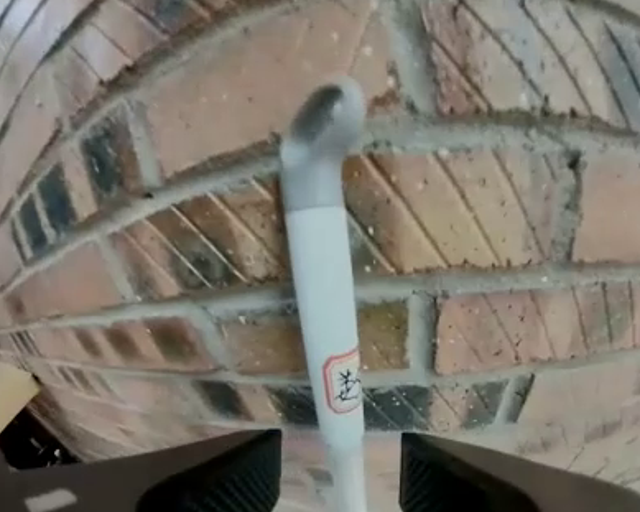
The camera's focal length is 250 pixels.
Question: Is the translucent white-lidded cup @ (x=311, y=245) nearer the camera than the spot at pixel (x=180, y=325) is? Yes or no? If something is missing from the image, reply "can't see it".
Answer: can't see it

